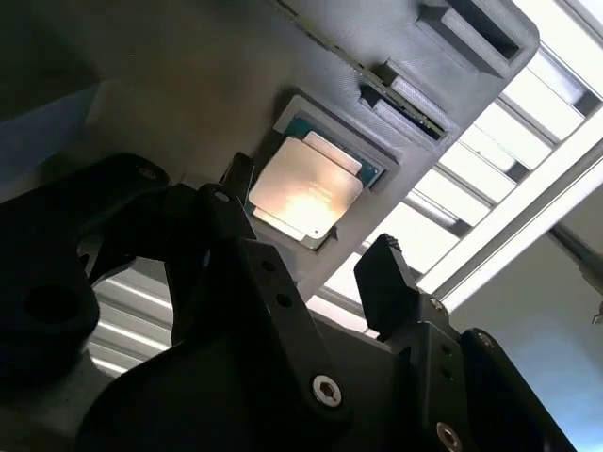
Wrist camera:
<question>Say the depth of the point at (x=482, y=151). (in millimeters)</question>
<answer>Somewhere near 182 mm.</answer>
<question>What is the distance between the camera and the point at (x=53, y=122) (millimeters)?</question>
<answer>I'd estimate 133 mm.</answer>
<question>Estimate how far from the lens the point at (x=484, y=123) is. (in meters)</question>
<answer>0.174 m, roughly.</answer>
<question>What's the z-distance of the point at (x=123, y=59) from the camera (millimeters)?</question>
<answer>The camera is 151 mm from the point at (x=123, y=59).</answer>
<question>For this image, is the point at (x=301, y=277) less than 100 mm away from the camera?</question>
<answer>No.</answer>
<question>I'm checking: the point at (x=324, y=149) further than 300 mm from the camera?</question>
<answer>No.</answer>
